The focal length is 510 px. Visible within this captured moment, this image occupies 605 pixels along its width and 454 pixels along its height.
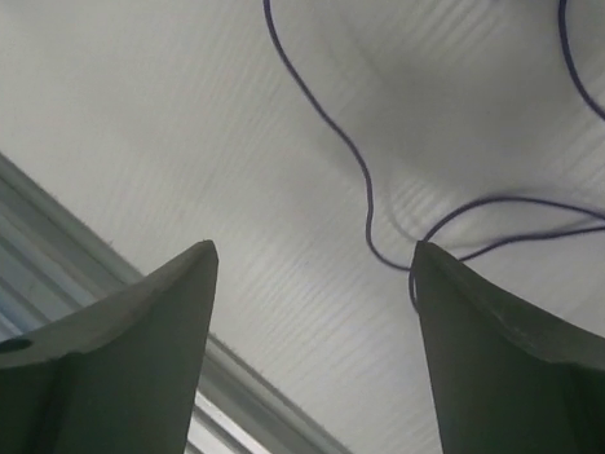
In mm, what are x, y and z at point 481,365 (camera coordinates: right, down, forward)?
(33, 25, 93)

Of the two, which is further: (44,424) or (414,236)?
(414,236)

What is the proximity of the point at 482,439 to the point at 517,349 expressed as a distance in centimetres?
2.5

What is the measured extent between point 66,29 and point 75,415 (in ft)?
0.647

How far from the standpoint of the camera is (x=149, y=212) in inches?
9.43

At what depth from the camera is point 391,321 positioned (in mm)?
212

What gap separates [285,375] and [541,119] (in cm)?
16.2

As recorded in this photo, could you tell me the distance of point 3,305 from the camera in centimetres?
31.1

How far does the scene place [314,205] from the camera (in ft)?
0.669

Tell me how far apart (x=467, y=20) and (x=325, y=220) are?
9.1 centimetres

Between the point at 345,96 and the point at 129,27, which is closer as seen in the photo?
the point at 345,96

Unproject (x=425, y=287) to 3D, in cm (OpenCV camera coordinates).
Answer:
(3.4, 1.7, 14.0)

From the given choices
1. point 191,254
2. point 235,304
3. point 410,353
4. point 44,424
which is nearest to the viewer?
point 44,424

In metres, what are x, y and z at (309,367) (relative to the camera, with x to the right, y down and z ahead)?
(0.004, 0.066, 0.239)

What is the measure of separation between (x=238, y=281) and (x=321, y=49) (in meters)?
0.111

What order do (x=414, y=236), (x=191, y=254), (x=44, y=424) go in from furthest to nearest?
(x=414, y=236) > (x=191, y=254) > (x=44, y=424)

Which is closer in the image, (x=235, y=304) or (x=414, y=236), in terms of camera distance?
(x=414, y=236)

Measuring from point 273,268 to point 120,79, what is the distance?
105mm

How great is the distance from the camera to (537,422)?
7.0cm

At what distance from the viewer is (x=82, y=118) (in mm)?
233

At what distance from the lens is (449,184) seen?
0.590 ft

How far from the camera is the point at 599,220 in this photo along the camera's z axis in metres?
0.165

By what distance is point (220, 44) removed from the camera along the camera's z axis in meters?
0.192
